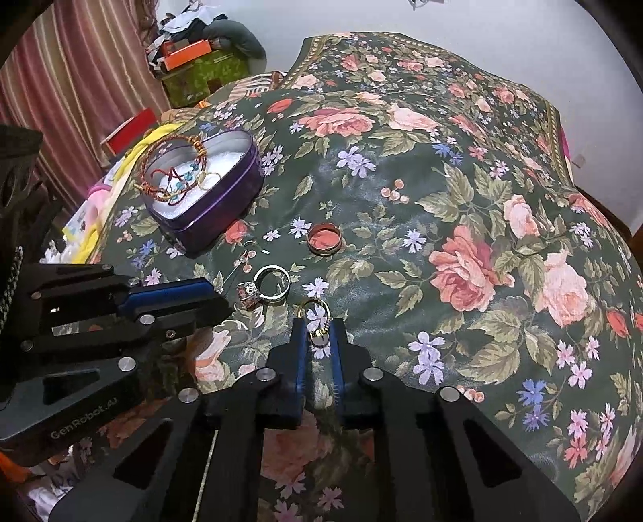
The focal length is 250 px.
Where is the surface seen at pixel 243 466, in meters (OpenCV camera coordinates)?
(-0.016, 0.047, 0.042)

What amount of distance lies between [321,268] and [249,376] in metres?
0.080

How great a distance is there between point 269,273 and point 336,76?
50.6cm

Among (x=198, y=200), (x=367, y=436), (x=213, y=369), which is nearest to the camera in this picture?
(x=367, y=436)

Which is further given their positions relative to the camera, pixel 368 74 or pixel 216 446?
pixel 368 74

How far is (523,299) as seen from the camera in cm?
10.1

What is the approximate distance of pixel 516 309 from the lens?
100 millimetres

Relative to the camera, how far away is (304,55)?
1.505 feet

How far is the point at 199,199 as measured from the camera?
135 millimetres

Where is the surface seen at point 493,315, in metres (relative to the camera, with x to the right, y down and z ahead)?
(0.098, 0.027, 0.107)

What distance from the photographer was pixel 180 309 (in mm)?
106

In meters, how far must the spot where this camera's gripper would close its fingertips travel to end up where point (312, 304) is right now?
0.016

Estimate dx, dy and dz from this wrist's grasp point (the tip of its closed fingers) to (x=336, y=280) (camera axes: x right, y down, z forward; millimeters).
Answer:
(12, -28, 9)

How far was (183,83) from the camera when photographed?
1078mm

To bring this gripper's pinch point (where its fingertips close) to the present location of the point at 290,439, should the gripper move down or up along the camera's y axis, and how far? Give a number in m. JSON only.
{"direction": "down", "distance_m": 0.044}

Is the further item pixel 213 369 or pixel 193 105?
pixel 193 105

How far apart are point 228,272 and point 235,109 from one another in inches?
9.27

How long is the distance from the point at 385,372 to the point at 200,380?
0.305ft

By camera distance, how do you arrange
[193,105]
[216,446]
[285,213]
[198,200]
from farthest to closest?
1. [193,105]
2. [285,213]
3. [198,200]
4. [216,446]

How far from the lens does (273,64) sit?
1.240 metres

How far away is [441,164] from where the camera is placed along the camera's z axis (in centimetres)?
15.2

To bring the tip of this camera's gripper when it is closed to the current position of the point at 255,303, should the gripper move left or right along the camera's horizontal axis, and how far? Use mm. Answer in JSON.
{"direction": "left", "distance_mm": 33}

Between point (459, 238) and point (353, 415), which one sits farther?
point (459, 238)

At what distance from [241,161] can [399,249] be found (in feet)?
0.386

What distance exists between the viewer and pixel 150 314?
0.093 metres

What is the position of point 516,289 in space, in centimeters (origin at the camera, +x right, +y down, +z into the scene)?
(11.6, 1.4, 10.7)

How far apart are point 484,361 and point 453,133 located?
0.655 feet
